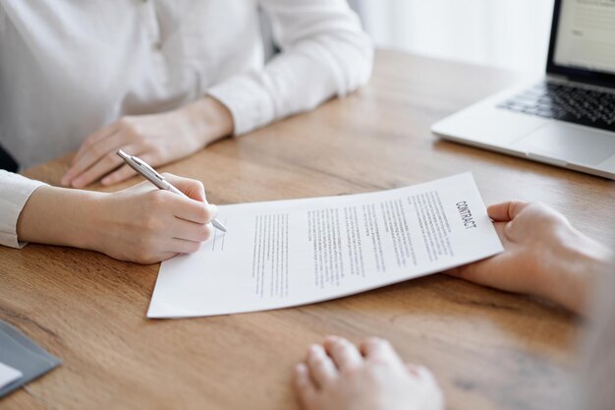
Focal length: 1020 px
* **the silver pen at <157, 179> distance from lens:** 90.9cm
* **the contract document distance from lens:** 87.7cm
* **farther from viewpoint the spot at <379, 141> vs the spot at <583, 261>:** the spot at <379, 141>
* **the spot at <389, 275>-to-spot at <571, 59> depth gap:** 31.0cm
* **Euclidean distance the silver pen at <157, 179> to the contract document at <327, 250>:** 16.6cm
